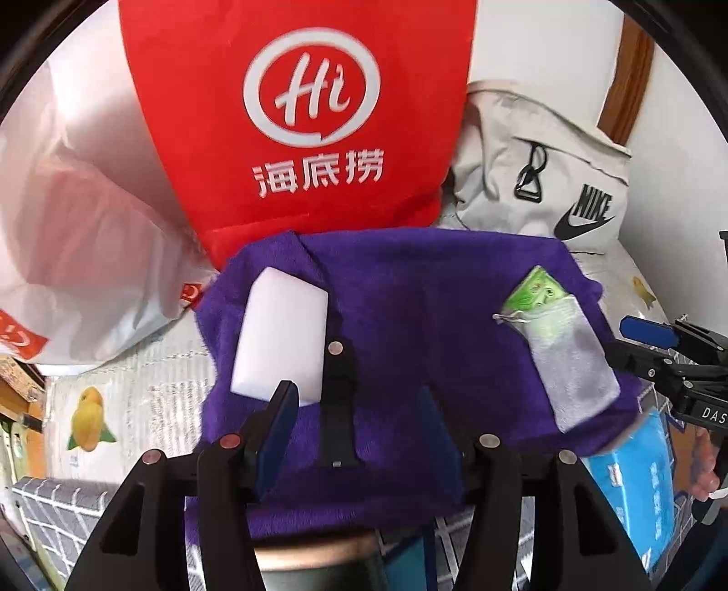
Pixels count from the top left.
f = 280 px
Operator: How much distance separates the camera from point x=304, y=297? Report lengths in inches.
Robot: That's 7.2 inches.
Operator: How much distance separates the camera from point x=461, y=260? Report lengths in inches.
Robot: That's 9.7 inches.
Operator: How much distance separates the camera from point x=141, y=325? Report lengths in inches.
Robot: That's 7.1 inches.
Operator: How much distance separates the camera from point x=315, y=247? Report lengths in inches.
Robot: That's 8.7 inches.
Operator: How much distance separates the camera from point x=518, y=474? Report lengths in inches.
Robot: That's 2.3 inches.
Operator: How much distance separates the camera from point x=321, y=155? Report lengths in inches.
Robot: That's 6.8 inches.
